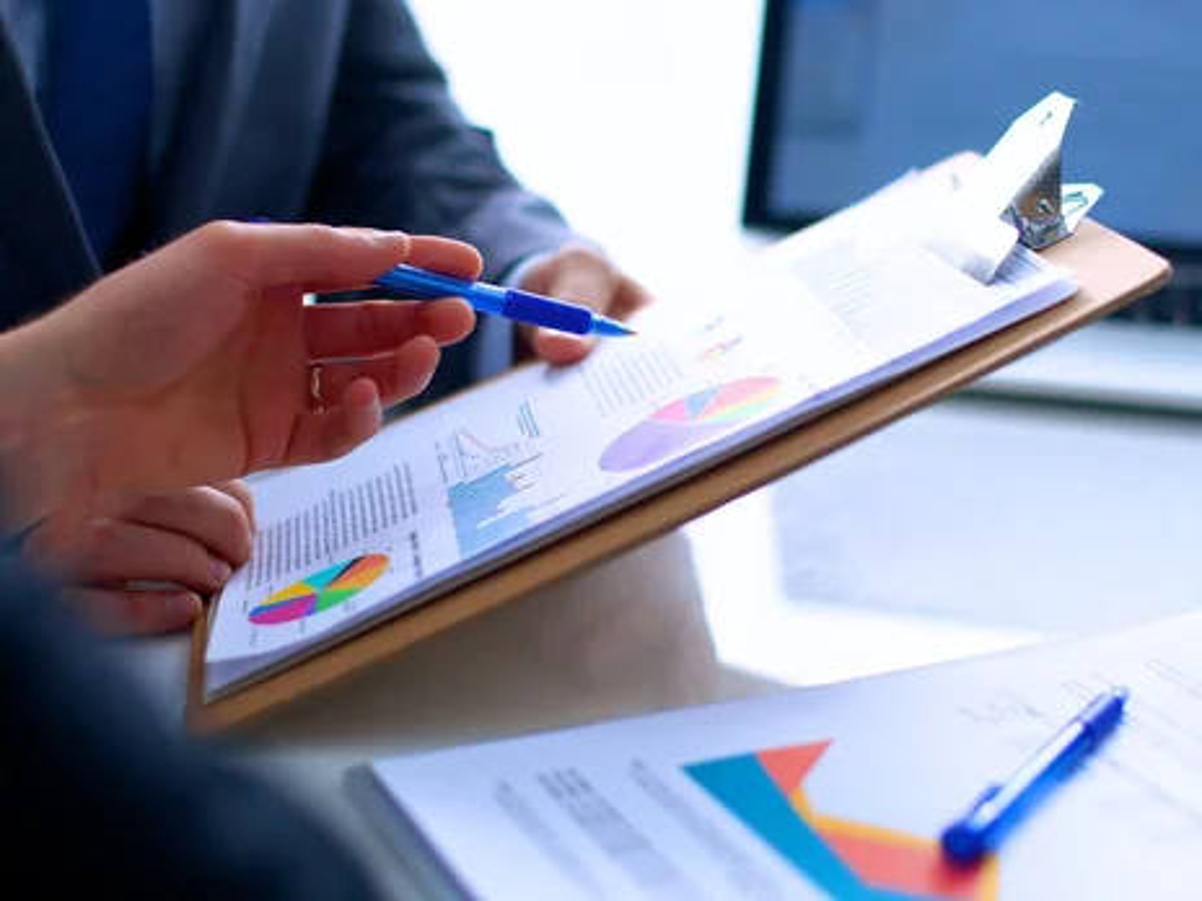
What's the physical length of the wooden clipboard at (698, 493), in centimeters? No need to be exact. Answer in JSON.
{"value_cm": 31}
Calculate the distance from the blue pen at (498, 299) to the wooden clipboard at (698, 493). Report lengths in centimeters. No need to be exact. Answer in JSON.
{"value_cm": 13}
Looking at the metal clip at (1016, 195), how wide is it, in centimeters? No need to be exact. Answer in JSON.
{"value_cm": 4}
